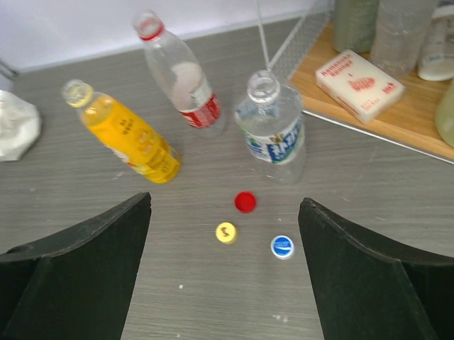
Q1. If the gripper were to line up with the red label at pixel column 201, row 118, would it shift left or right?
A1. left

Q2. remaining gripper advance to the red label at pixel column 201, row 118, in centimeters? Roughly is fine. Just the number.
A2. 25

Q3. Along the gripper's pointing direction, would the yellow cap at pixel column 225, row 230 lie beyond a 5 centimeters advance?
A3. yes

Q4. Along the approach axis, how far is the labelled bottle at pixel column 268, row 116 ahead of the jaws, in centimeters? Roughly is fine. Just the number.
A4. 14

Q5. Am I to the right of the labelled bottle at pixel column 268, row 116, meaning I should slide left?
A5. no

